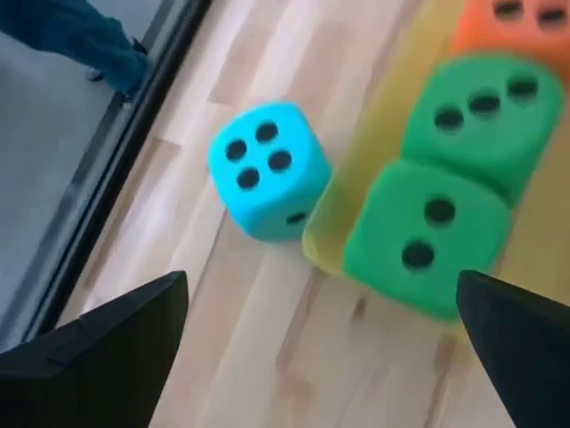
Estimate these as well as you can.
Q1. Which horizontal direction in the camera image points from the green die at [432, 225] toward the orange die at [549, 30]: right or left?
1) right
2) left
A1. 1

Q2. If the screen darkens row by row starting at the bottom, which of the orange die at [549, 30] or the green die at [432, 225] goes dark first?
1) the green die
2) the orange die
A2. 1

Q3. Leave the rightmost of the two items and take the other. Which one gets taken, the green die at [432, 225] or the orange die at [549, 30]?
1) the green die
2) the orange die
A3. 1

